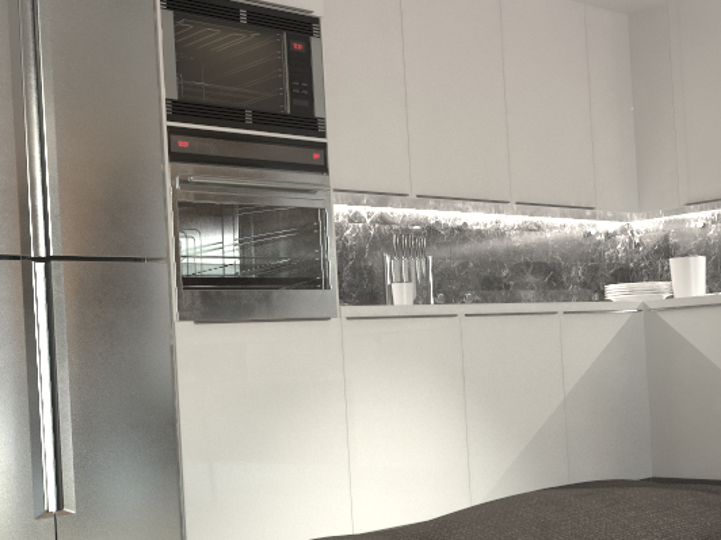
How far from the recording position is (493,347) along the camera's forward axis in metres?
4.94

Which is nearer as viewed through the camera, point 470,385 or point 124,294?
point 124,294

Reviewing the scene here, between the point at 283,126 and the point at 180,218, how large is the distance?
1.85 ft

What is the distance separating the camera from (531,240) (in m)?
6.01

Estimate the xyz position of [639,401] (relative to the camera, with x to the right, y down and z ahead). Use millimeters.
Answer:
(1318, 622, 5530)

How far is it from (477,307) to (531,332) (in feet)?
1.12

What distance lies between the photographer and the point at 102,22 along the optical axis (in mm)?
3952

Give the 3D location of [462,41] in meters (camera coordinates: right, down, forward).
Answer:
(0.46, -1.02, 5.34)

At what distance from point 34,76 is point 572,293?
10.6 ft

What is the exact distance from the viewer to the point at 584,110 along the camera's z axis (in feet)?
19.2

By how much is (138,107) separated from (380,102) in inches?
50.4

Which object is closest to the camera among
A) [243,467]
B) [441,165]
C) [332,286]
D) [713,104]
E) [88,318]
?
[88,318]

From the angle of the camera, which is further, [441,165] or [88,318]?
[441,165]

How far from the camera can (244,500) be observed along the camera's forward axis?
4110mm

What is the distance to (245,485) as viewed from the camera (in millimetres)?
4119

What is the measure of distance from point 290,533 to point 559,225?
2.60 metres

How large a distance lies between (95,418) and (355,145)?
5.47 ft

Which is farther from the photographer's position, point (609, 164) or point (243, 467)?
point (609, 164)

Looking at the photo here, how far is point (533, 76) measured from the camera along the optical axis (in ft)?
18.5

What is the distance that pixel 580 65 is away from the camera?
586 centimetres

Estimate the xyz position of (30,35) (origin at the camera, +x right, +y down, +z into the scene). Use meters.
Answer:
(-1.00, -0.71, 3.84)

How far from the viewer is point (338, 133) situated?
4.84m

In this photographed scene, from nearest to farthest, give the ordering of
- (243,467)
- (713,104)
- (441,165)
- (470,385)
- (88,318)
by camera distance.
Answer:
1. (88,318)
2. (243,467)
3. (470,385)
4. (441,165)
5. (713,104)
